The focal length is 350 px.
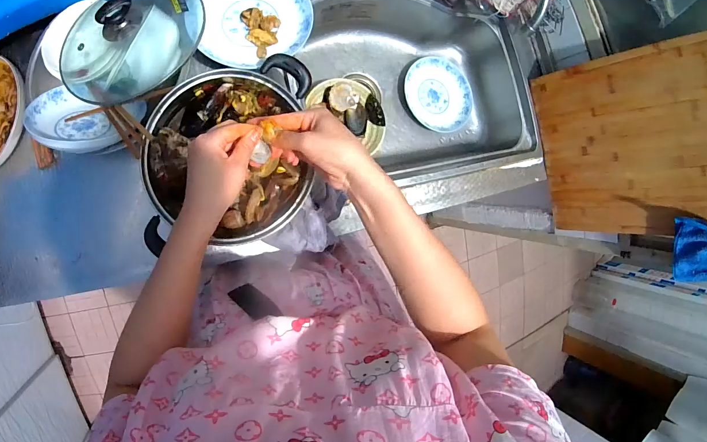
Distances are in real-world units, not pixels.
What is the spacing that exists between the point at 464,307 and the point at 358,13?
64.6 centimetres

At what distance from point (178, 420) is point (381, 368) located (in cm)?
17.1

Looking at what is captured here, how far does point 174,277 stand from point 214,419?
0.154 m

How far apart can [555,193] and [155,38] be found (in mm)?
859

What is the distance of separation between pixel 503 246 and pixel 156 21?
183.4 cm

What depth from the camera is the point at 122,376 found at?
0.290 m

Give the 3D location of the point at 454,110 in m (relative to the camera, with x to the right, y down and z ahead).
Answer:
(0.271, -0.281, 0.859)

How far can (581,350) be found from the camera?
1.834 metres

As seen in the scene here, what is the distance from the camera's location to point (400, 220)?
0.351 metres

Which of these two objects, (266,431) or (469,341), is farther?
(469,341)

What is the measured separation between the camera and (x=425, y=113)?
83.9cm

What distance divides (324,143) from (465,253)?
1.499 meters

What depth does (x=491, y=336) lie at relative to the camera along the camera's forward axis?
0.357 m

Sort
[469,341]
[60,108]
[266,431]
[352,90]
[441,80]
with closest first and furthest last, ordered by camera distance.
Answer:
1. [266,431]
2. [469,341]
3. [60,108]
4. [352,90]
5. [441,80]

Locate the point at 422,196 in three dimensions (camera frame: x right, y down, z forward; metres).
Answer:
(0.131, -0.045, 0.657)

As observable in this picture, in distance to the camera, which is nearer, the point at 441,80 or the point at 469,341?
the point at 469,341

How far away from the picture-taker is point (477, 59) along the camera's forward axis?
2.643 feet

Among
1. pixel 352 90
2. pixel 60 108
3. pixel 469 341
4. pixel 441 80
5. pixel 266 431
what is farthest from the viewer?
pixel 441 80

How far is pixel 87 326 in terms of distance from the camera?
1118 mm

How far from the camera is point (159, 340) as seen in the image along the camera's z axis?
1.018 ft

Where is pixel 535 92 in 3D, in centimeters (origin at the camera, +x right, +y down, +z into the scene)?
(45.7, -30.1, 73.1)

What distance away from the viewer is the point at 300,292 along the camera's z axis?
0.421 meters

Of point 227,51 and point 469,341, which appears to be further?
point 227,51
